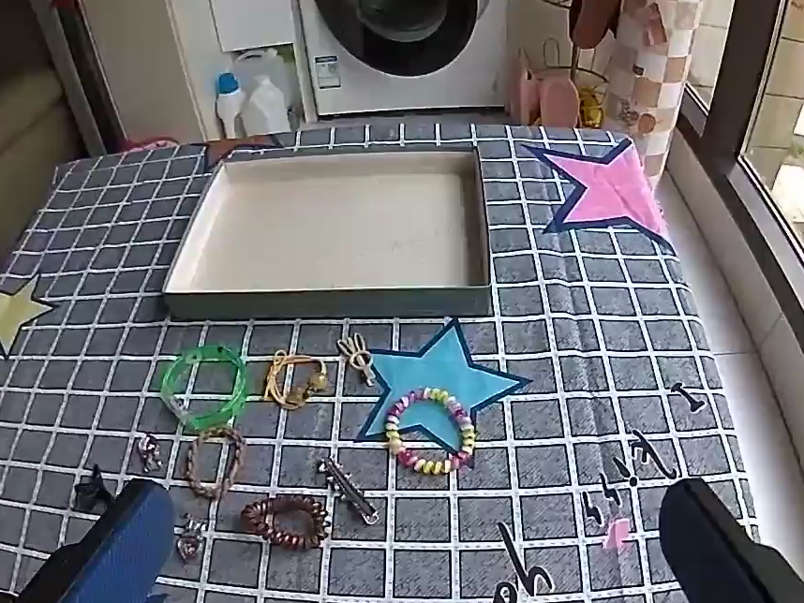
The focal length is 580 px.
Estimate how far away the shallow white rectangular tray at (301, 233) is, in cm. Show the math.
True size ≈ 30.2 cm
Edge pixels: (182, 238), (486, 230)
Apparent size = √((486 - 182)² + (238 - 230)²) = 304 px
Depth = focal length × true size / apparent size = 580 × 30.2 / 304 = 57.6 cm
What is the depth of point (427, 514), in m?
0.378
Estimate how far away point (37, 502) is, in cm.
38.5
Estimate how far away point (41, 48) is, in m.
1.232
